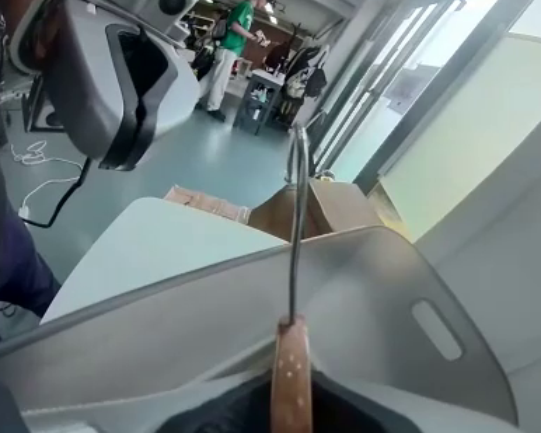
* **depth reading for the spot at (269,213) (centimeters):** 81
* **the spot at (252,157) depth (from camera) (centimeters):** 254
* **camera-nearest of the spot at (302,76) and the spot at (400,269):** spot at (400,269)
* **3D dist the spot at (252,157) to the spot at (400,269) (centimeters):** 249
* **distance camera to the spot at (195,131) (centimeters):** 258
